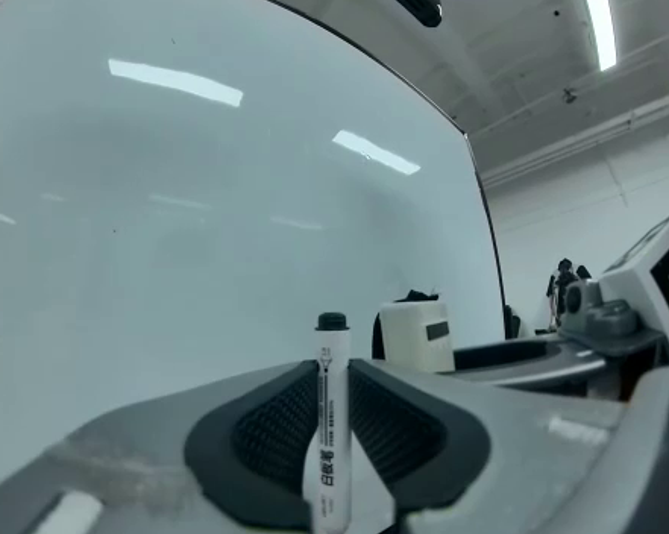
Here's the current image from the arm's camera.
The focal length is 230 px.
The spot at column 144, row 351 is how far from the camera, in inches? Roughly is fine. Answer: 5
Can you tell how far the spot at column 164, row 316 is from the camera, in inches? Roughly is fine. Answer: 6
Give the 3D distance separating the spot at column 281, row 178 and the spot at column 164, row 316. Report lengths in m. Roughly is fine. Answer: 0.17
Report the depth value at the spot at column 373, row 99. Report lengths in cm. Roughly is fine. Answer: 35
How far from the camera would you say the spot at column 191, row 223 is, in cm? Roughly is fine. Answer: 17
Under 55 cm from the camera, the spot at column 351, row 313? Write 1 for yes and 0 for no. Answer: 1
